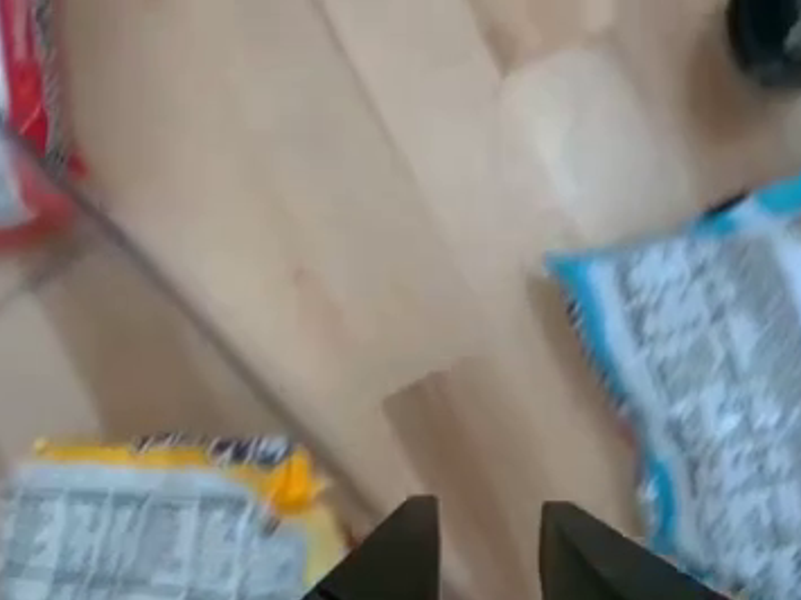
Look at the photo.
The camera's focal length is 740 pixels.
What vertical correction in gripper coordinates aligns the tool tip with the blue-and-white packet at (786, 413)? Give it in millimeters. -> Move the gripper 22 mm down.
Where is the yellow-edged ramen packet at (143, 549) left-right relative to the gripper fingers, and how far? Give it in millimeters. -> Close to 80 mm left.
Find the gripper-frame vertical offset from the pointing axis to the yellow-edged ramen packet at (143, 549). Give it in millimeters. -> You'd move 40 mm down.
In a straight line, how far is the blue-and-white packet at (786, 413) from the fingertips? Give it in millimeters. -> About 144 mm.
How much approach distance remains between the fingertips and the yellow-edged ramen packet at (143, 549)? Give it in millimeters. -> About 60 mm.
